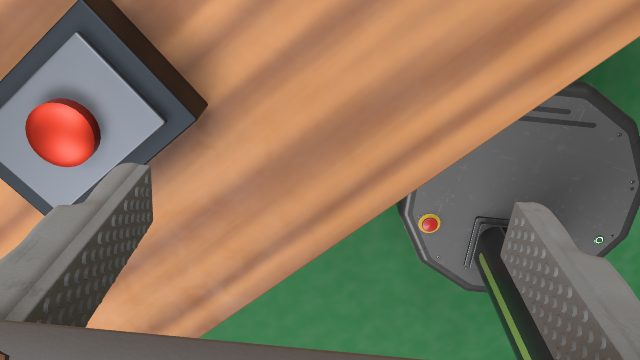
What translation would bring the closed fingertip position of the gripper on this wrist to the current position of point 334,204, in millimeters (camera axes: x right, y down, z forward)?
(8, 9, 246)

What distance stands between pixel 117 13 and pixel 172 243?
18.3 centimetres

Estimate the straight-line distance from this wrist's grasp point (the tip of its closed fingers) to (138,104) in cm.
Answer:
21.7

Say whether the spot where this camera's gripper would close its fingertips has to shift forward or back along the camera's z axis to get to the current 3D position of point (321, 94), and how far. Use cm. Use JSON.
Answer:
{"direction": "forward", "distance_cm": 20.9}

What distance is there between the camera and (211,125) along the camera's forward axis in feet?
1.262

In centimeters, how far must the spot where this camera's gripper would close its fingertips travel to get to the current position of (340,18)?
22.1

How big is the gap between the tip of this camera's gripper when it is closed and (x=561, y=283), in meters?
0.068

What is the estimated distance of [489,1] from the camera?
1.127 ft

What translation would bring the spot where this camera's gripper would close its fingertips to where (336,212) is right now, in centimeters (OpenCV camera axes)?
(1.0, 1.6, 24.9)

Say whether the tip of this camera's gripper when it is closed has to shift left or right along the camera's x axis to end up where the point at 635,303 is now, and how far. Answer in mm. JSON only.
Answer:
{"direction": "right", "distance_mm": 67}

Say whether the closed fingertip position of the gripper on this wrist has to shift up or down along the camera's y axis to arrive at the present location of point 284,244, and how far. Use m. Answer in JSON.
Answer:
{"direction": "down", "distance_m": 0.043}

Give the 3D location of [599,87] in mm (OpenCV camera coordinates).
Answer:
(675, -223, 1262)

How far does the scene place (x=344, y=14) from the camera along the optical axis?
34.9 cm

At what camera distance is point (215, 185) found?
405 millimetres

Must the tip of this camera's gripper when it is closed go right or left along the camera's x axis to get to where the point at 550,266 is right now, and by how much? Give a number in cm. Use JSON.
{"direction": "right", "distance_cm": 5.5}

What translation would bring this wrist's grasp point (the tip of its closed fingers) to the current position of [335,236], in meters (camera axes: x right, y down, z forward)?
(0.009, 0.036, 0.258)

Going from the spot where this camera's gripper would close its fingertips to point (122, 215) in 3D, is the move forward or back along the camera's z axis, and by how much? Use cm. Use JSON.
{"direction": "back", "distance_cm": 2.7}

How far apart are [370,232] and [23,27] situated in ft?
3.839

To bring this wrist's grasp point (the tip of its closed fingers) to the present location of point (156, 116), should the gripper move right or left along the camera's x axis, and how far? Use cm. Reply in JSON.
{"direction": "left", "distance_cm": 10.9}

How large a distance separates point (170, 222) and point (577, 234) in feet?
3.251
